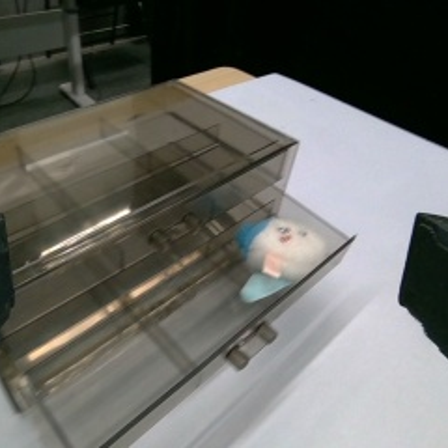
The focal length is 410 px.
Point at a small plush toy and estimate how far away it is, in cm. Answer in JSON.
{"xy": [282, 247], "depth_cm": 25.1}
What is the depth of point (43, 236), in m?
0.21
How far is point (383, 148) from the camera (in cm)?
49.3
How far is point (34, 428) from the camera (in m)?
0.23
